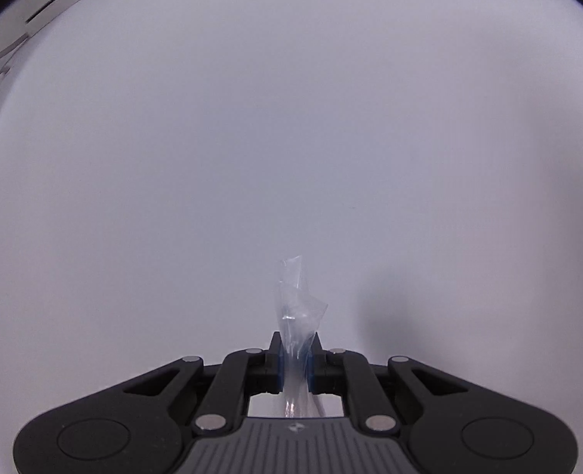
| camera depth of the point at [101, 340] (cm) | 25 |
| range the point at [172, 40] to the point at [343, 201] (cm) | 27 |
| depth to the point at [172, 40] (cm) | 25 |
| the point at [323, 161] camera distance (cm) | 22 |
| nearest pick (the point at [113, 167], the point at [343, 201]) | point at [343, 201] |
| the point at [359, 95] camera depth (cm) | 22 |
